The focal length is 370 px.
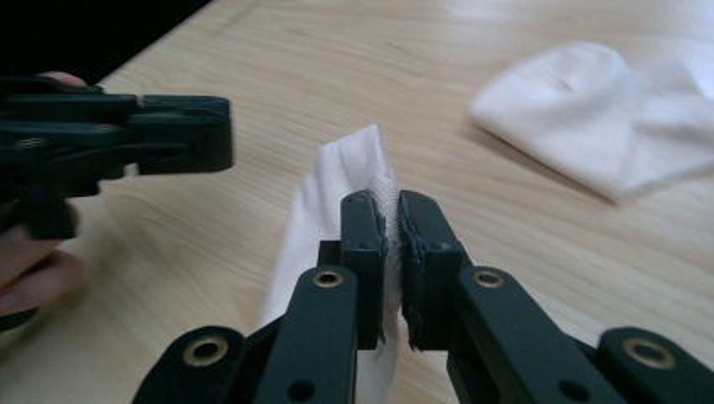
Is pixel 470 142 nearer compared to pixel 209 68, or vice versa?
pixel 470 142

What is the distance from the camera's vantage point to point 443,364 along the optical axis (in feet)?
0.487

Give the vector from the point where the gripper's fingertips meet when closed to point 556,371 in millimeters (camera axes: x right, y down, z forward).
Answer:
(16, 15, -67)

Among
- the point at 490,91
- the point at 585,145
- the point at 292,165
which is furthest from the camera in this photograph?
the point at 292,165

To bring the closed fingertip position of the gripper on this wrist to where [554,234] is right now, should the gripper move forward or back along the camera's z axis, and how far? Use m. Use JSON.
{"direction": "forward", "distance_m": 0.059}

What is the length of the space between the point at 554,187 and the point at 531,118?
0.038 metres

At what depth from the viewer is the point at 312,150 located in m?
0.246

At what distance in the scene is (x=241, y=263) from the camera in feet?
0.667

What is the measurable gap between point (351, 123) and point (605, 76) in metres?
0.150

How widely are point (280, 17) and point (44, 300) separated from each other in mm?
324

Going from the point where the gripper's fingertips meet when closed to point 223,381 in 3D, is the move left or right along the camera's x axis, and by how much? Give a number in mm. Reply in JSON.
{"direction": "left", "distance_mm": 26}

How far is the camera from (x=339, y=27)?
340 millimetres

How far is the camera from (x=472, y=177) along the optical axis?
0.202m

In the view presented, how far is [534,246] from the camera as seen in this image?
0.170 metres

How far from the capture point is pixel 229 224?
0.223 m

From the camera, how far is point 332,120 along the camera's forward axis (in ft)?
0.853

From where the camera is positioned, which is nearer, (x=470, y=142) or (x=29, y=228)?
(x=29, y=228)

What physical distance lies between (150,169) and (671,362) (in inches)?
6.66

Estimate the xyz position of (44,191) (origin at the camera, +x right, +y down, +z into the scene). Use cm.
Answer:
(-11.2, -0.4, 13.1)

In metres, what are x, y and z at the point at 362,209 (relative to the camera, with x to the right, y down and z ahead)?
(0.001, 0.002, 0.083)

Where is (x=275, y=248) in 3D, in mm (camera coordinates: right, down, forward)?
(-45, 26, 204)

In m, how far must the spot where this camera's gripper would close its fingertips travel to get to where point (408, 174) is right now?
0.107

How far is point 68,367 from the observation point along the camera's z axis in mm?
190

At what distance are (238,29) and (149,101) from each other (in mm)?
263

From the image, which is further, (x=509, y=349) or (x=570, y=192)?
(x=570, y=192)

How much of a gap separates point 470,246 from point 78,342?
0.214 metres

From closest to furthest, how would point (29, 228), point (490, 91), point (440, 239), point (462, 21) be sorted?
point (440, 239)
point (29, 228)
point (490, 91)
point (462, 21)
